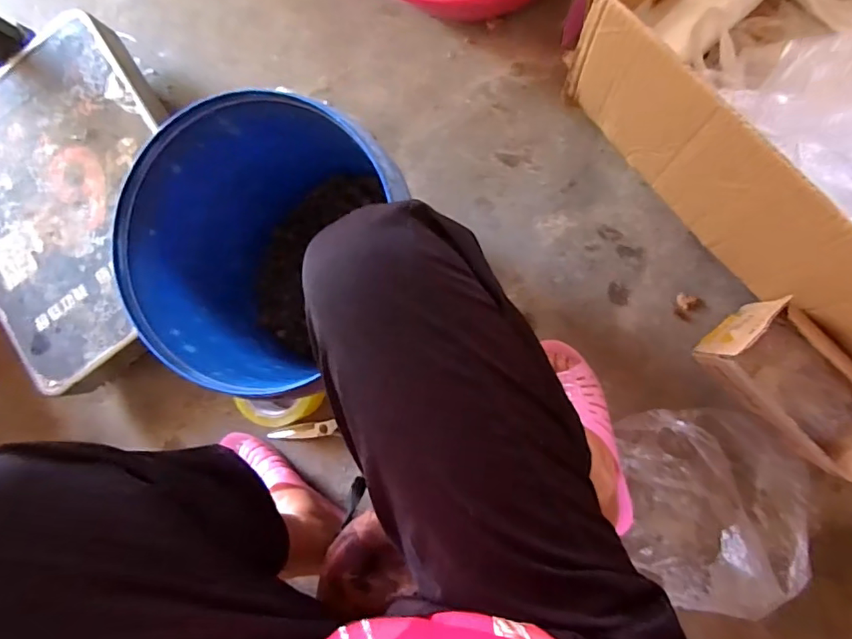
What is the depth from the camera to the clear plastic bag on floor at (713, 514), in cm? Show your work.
Opposite edges: (713, 409), (713, 614)
Actual size parallel to the image plane ≈ 22.2 cm
Apparent size = 614 − 409 = 205 px
Focal length ≈ 510 px
Depth = focal length × actual size ÷ apparent size = 510 × 22.2 ÷ 205 = 55.2 cm
